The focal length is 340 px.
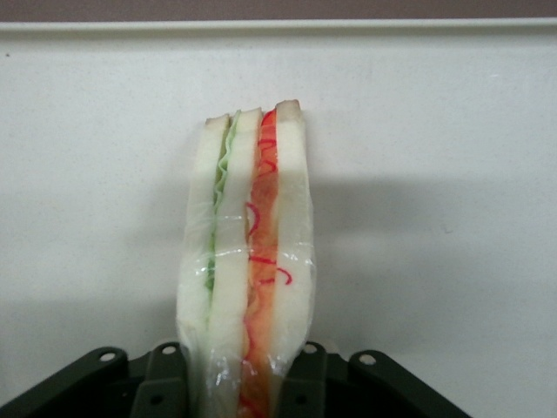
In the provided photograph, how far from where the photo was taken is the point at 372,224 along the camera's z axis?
0.191 metres

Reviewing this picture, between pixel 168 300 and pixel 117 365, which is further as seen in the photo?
pixel 168 300

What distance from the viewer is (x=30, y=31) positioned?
16.2cm

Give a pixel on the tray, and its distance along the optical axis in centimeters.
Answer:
[435,174], 18.8 centimeters

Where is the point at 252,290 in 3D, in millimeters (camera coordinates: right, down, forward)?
(-9, 26, 112)

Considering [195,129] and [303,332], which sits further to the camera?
[195,129]

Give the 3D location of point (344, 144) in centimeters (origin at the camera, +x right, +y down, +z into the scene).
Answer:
(3.4, -3.7, 18.2)

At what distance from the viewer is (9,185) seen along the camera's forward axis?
0.175 meters

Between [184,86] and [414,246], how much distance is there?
15.4cm

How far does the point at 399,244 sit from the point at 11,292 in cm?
22.0

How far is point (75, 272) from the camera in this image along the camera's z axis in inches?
7.33

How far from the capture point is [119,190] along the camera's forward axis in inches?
7.05

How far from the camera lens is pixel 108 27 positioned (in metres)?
0.164

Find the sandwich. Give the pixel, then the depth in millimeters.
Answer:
(248, 261), 117 millimeters

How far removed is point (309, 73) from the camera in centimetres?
17.4

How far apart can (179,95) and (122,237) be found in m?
0.082

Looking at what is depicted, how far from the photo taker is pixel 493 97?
7.17 inches

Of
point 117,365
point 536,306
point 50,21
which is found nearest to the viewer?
point 117,365

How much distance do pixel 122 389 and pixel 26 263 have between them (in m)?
0.124
